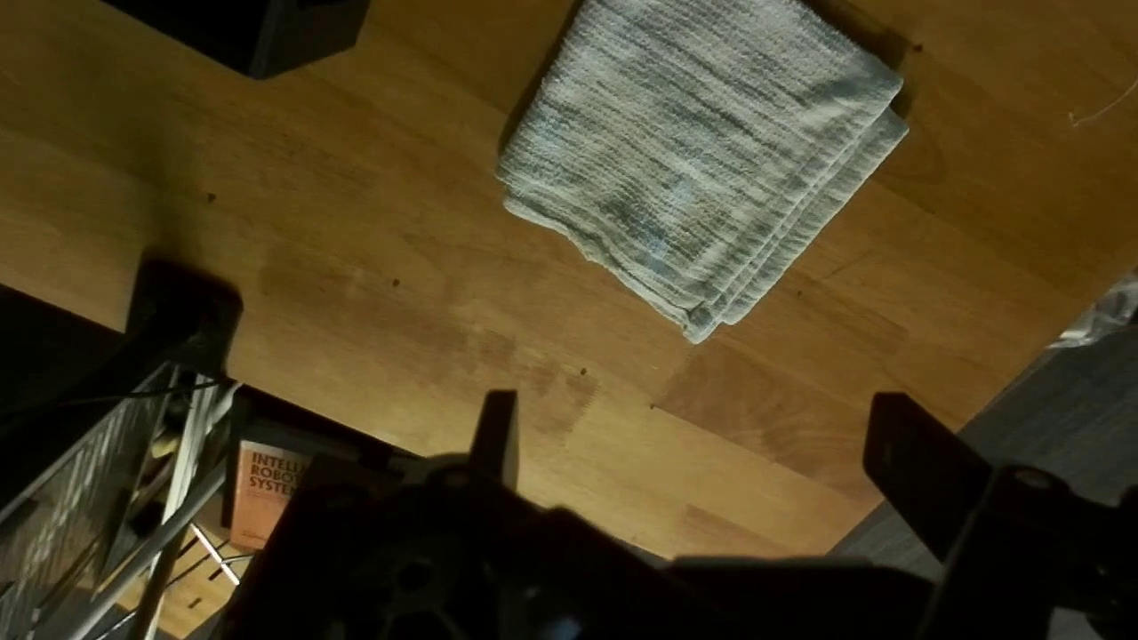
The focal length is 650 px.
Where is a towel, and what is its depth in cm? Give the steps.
Pixel: (709, 127)
Edge pixels: (563, 41), (822, 226)
Size in pixels = sqrt((822 - 563)**2 + (226 - 41)**2) = 318 px
Real size ~ 21.0 cm
Depth = focal length * real size / size in pixels = 650 * 21.0 / 318 = 42.9 cm
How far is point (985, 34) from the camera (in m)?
0.390
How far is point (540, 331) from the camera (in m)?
0.508
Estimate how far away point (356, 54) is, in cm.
41.2
